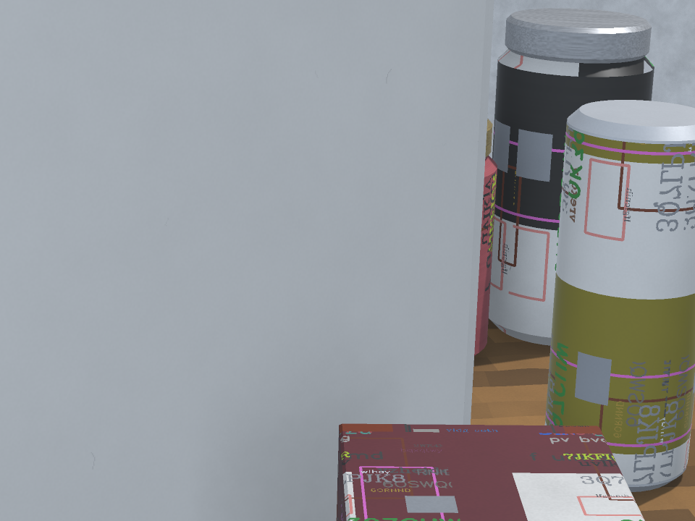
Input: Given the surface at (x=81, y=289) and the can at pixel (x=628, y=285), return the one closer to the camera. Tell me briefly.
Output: The surface at (x=81, y=289).
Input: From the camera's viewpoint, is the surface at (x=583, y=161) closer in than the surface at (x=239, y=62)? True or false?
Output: false
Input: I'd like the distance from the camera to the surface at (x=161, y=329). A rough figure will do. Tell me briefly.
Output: 39cm from the camera.
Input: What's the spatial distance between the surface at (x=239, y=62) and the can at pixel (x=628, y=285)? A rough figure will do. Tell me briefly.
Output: About 19cm apart.
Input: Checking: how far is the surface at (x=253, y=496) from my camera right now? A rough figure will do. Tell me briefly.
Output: Around 42cm.
